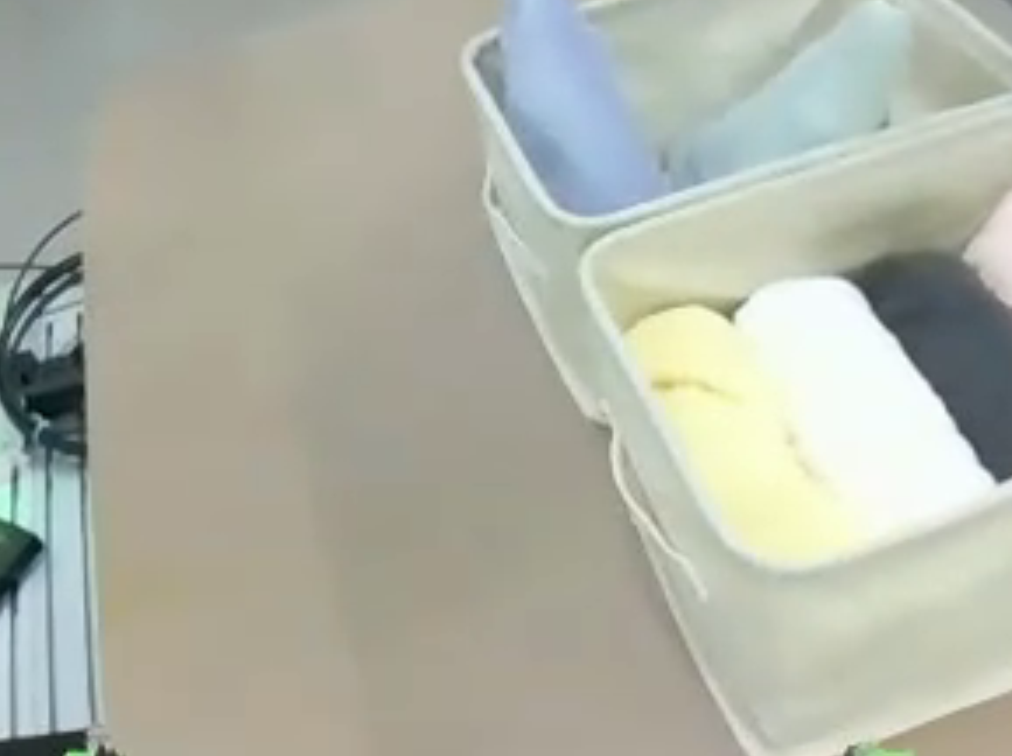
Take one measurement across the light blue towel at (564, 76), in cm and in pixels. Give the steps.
Physical size: about 6.7 cm
Endpoints: (504, 106), (608, 55)
Size in pixels = sqrt((608 - 504)^2 + (106 - 55)^2) = 116 px
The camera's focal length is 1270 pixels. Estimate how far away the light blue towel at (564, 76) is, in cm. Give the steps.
Depth = focal length * physical size / size in pixels = 1270 * 6.7 / 116 = 73.4 cm
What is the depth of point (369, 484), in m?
0.70
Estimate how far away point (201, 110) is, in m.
1.03
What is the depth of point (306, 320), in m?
0.81
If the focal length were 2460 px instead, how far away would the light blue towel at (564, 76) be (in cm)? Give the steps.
Depth = focal length * physical size / size in pixels = 2460 * 6.7 / 116 = 142.1 cm
